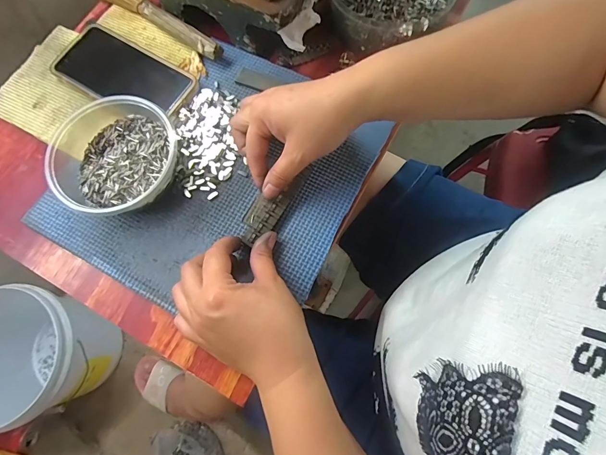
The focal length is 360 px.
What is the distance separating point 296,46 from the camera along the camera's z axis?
380mm

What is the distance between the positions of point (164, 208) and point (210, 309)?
0.139m

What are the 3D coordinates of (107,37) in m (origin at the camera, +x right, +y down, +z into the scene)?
(-0.219, -0.213, 0.399)

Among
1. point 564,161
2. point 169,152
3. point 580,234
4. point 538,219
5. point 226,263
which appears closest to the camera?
point 580,234

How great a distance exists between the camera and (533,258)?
199mm

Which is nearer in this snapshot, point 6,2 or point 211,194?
point 211,194

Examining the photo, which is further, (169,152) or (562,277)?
(169,152)

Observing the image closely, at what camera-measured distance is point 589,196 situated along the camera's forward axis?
0.193 m

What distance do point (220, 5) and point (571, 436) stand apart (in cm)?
41.9

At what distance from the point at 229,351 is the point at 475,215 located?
1.132 feet

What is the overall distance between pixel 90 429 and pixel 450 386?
1.023 metres

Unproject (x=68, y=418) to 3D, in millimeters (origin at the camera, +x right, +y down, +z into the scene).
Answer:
(-600, 488, 912)

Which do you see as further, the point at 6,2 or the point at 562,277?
the point at 6,2

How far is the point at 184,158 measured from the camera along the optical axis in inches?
14.12

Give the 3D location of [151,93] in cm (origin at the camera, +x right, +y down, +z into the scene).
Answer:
(-16.2, -14.3, 38.0)

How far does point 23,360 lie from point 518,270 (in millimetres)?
1150

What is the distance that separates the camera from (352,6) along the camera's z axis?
38.6cm

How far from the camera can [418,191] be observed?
46.5 centimetres

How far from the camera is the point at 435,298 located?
325mm

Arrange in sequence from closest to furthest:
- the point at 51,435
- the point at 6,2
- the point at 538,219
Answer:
the point at 538,219 < the point at 6,2 < the point at 51,435

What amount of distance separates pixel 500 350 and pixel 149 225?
0.995 ft

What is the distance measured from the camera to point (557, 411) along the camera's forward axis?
0.158 metres

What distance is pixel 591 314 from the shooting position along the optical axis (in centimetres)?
16.8
